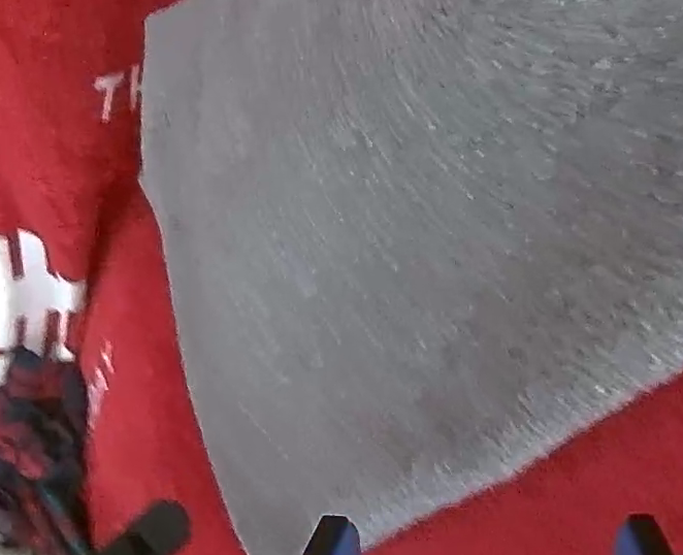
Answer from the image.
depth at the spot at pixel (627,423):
4.8 in
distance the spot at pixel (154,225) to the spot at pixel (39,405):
11.2 in
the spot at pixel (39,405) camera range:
23.7 in
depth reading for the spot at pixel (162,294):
17.1 in
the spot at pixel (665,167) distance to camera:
4.4 in
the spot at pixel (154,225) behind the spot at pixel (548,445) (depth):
12.3 in
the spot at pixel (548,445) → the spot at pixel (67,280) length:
18.2 in
